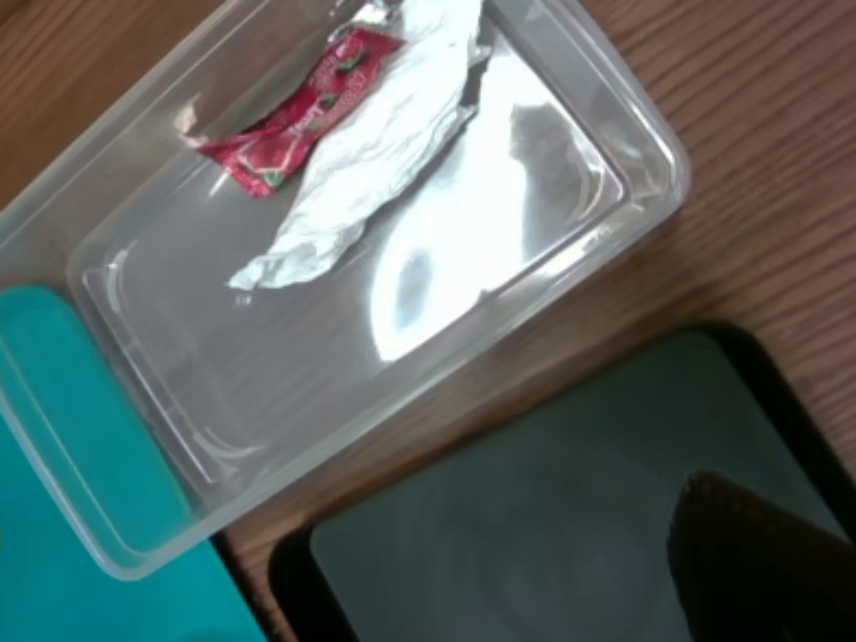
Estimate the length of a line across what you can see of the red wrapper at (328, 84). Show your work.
Real size ≈ 11.2 cm
Endpoints: (230, 173), (383, 36)
Size in the image = √((383 − 230)² + (173 − 36)²) = 205 px
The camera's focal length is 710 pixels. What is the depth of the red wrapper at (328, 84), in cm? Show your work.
Depth = focal length × real size ÷ size in the image = 710 × 11.2 ÷ 205 = 38.8 cm
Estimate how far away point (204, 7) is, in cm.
43.9
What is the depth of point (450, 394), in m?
0.390
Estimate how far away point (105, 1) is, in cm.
46.0
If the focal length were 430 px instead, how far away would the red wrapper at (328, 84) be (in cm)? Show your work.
Depth = focal length × real size ÷ size in the image = 430 × 11.2 ÷ 205 = 23.5 cm
